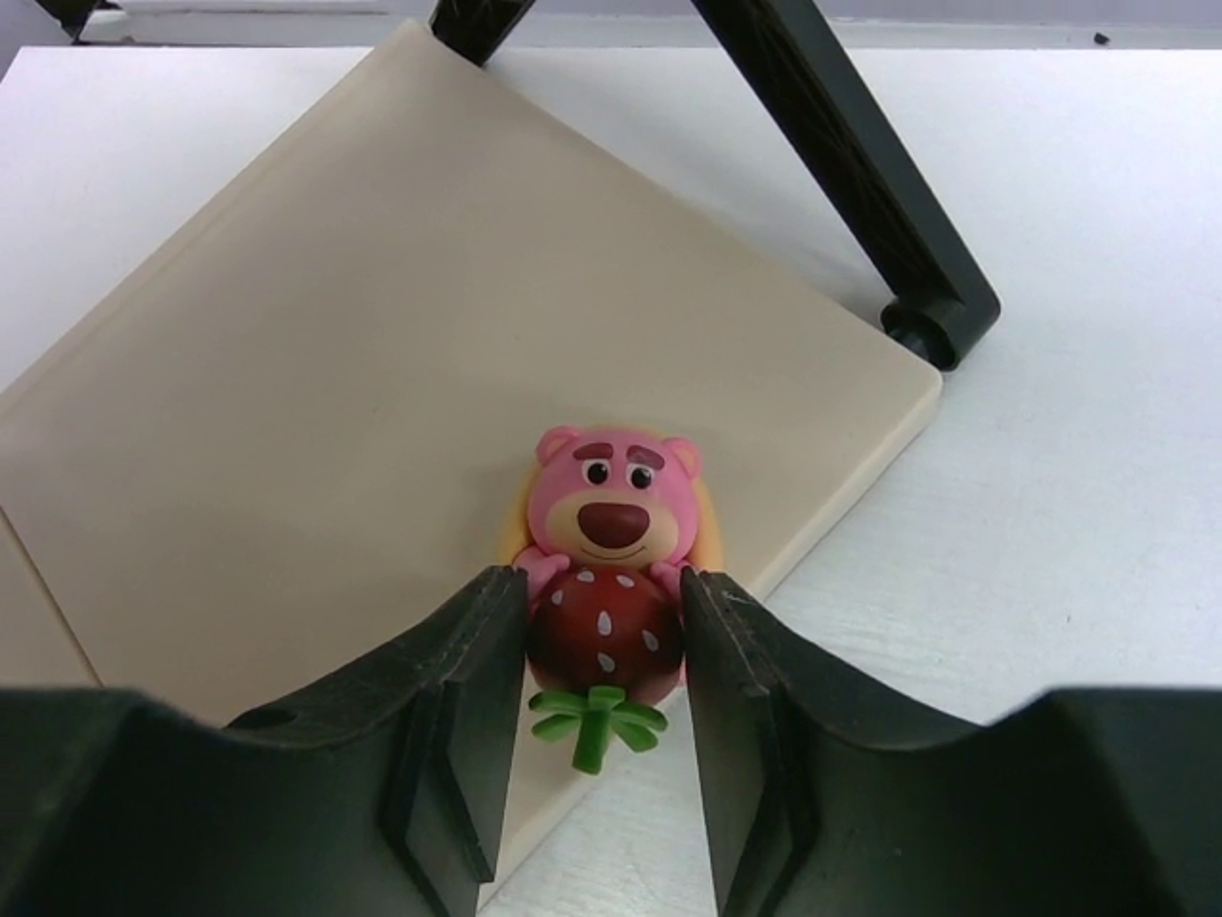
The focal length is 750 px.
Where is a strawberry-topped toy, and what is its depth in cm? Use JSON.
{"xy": [613, 514], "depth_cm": 14.4}
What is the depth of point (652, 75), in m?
0.292
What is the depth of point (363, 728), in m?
0.064
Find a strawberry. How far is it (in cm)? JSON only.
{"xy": [604, 635], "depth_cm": 13.2}
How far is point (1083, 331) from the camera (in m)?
0.225
